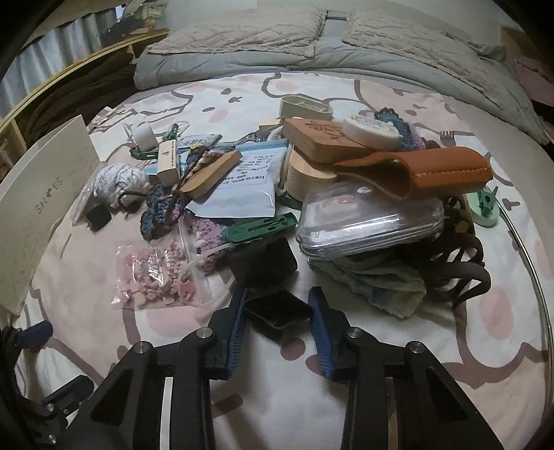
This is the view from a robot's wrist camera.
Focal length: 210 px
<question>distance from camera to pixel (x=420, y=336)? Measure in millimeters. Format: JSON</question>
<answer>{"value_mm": 98}</answer>
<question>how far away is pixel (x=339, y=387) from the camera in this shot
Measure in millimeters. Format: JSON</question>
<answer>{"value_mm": 90}</answer>
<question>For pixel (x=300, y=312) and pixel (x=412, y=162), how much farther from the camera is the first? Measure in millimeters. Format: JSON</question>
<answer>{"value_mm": 39}</answer>
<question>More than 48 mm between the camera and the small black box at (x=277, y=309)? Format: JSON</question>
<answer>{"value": true}</answer>
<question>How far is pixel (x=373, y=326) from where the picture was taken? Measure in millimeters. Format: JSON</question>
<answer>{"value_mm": 109}</answer>
